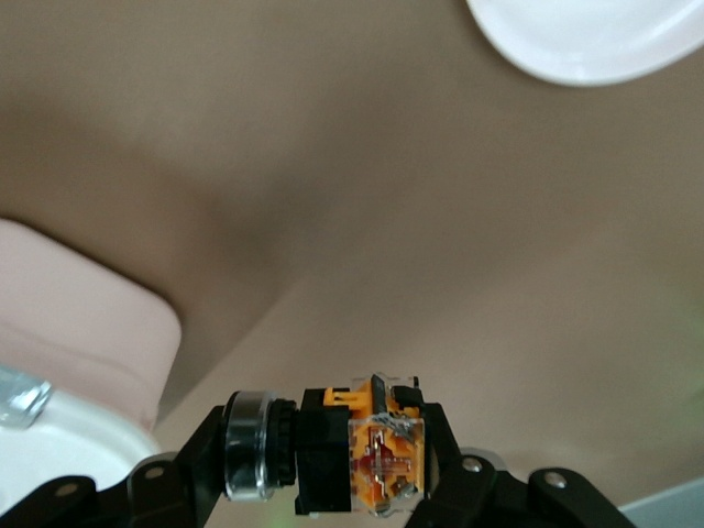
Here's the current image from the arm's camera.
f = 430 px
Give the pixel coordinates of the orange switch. (x=369, y=453)
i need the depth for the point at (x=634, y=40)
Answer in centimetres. approximately 25.5 cm
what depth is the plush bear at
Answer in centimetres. not in view
